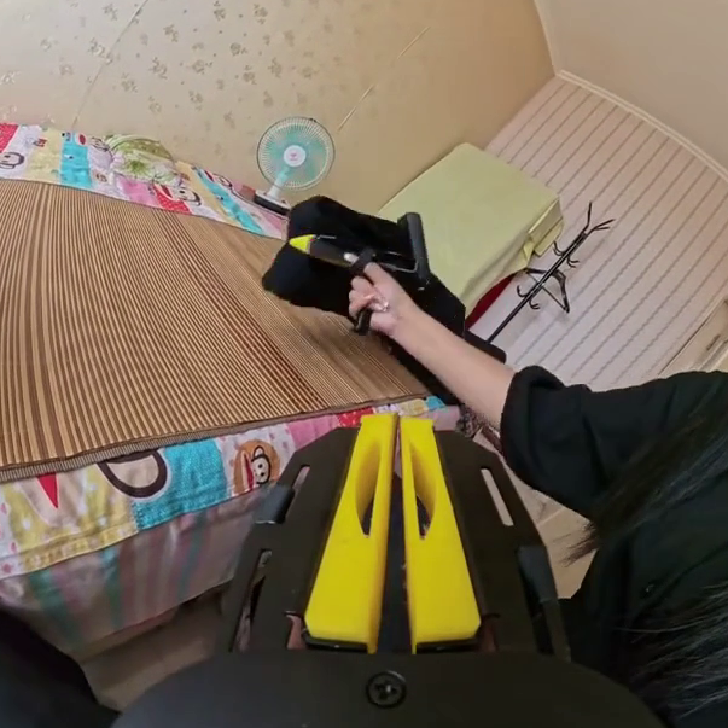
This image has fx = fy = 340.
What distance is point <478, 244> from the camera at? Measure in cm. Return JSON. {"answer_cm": 212.5}
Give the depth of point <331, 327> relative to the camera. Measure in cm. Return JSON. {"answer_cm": 80.5}
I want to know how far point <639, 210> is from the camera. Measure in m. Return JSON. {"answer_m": 1.859}
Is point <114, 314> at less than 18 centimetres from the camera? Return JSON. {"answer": false}
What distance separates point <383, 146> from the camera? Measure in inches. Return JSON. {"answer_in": 79.3}
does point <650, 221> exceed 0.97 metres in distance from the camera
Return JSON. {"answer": true}
